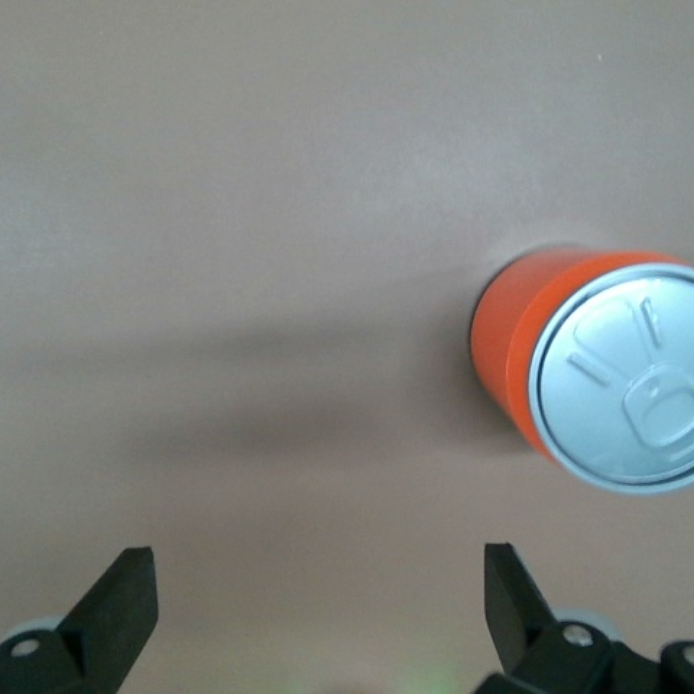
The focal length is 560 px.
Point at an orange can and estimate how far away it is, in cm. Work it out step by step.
Position in the image: (622, 357)
Endpoints: (565, 466), (670, 257)
Apparent span = sqrt((670 - 565)**2 + (466 - 257)**2) = 234 px
Physical span ~ 16.1 cm
Distance from the camera = focal length * physical span / apparent span = 560 * 16.1 / 234 = 38.5 cm
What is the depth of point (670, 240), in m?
0.564
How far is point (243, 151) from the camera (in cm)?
56.5
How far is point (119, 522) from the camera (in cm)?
65.0
